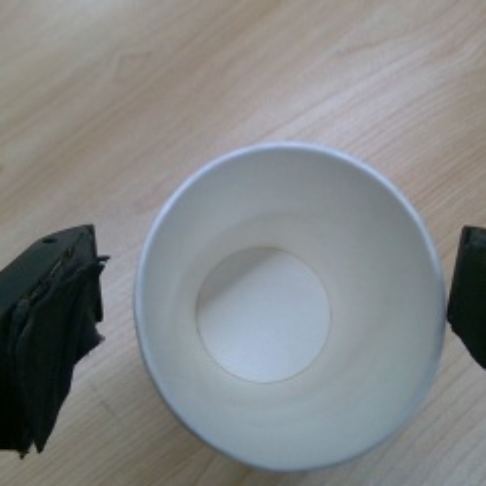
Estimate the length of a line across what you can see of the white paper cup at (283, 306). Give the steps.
True size ≈ 6.4 cm
Endpoints: (134, 306), (444, 306)
Apparent size = 444 − 134 = 310 px
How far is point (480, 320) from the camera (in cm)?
8.8
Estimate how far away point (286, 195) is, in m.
0.126
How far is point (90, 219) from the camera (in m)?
0.184
